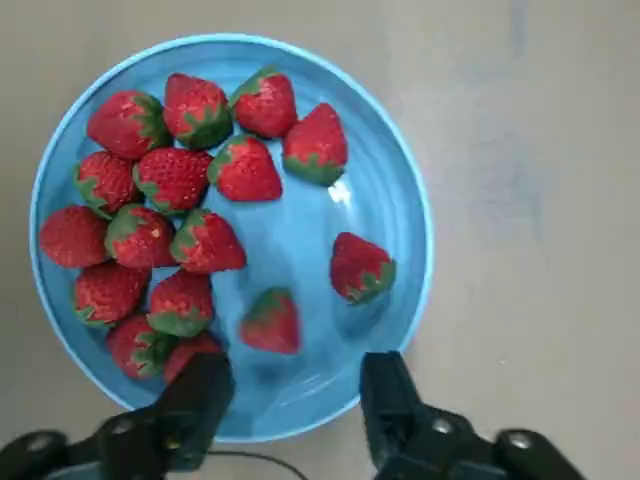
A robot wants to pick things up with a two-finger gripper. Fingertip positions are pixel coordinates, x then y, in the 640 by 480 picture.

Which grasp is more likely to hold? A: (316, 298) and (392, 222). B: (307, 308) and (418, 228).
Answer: A

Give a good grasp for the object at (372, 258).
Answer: [[336, 315], [381, 220]]

